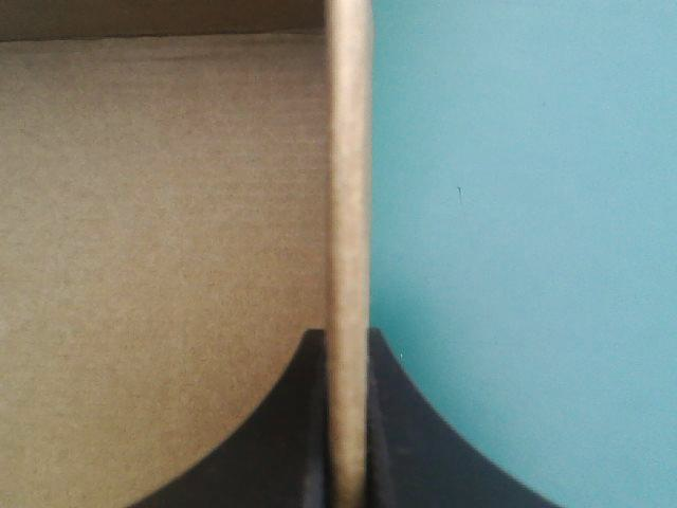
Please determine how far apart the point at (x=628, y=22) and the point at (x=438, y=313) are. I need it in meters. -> It comes to 0.258m.
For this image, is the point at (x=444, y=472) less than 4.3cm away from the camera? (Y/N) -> N
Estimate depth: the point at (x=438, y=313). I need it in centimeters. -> Close to 34.4cm.
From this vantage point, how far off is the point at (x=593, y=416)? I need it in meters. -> 0.310m or so.
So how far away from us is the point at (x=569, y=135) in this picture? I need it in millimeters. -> I'd say 367mm.
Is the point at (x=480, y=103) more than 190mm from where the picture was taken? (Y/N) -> Y
